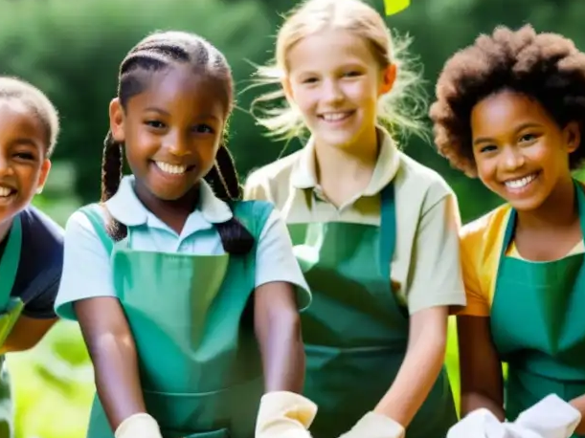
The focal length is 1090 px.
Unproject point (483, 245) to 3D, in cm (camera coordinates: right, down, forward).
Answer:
(32, 4, 187)

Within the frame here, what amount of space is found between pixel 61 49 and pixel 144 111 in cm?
575

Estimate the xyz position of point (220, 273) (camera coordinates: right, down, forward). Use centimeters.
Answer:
(-10, 8, 159)

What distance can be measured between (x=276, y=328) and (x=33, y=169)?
1.46ft

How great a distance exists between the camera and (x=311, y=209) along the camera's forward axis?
1870 millimetres

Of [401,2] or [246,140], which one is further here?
[246,140]

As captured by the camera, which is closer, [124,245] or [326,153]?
[124,245]

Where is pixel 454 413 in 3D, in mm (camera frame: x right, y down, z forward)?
(286, 345, 1938)

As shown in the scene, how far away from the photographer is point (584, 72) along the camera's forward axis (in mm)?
1832

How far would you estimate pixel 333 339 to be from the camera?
6.11ft

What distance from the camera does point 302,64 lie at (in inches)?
71.2

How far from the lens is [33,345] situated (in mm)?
1854

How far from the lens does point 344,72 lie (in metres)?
1.80

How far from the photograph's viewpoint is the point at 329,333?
1858 millimetres

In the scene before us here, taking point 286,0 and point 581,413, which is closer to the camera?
point 581,413

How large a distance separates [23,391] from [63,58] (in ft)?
12.5

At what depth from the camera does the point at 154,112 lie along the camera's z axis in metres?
1.55

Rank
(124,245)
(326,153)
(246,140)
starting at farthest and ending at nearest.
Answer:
(246,140)
(326,153)
(124,245)

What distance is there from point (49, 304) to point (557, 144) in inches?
34.5

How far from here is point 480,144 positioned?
1.81 m

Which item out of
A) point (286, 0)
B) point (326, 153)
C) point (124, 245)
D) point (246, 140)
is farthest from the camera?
point (286, 0)

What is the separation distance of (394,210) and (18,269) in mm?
625

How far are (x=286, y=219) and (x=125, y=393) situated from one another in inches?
20.0
